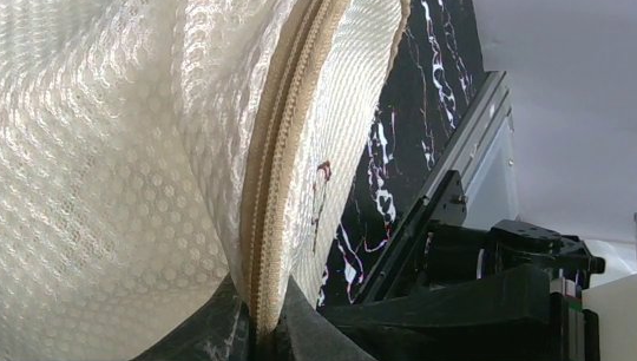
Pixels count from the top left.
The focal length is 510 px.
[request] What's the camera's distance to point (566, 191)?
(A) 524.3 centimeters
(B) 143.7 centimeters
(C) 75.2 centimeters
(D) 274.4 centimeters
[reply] C
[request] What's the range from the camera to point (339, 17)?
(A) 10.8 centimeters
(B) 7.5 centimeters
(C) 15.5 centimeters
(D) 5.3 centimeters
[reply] A
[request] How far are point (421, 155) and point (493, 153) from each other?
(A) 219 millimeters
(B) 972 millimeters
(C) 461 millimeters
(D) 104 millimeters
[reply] A
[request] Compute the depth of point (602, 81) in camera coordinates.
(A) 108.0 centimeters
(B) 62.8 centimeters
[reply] B
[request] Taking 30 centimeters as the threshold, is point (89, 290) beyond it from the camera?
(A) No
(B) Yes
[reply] A
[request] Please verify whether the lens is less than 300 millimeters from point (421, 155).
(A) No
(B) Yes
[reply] A
